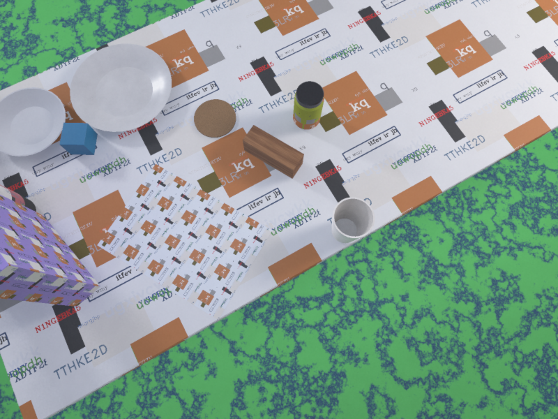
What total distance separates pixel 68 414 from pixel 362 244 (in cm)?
134.5

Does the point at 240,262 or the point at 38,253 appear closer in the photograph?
the point at 38,253

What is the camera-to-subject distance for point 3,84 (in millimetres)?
1948

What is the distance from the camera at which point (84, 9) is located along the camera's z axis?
2.076 metres

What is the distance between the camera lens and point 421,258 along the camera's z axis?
172.5cm

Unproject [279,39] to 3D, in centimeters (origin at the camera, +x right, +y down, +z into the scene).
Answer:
(0.1, -41.3, 98.0)

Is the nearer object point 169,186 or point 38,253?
point 38,253

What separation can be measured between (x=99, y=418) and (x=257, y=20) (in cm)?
151.7

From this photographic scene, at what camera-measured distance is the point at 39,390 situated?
757 millimetres

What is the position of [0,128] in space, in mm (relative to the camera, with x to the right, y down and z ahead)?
(-618, -180, 895)

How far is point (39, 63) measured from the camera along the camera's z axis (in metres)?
1.984

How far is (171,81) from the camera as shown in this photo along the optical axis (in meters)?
0.917

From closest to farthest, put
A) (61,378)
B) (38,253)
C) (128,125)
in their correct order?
(38,253) → (61,378) → (128,125)

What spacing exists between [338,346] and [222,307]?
37.85 inches

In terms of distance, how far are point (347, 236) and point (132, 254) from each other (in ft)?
1.443

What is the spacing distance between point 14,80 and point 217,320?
1.844 meters

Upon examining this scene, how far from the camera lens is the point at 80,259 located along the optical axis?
827 millimetres

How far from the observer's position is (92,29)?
204.1 centimetres

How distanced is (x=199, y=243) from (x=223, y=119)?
0.288 m

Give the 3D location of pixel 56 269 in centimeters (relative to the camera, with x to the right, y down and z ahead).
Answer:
(-37.1, 10.0, 67.4)

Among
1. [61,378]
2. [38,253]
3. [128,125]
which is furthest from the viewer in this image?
[128,125]

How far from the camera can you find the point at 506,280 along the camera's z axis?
5.579 feet

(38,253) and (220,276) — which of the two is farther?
(220,276)
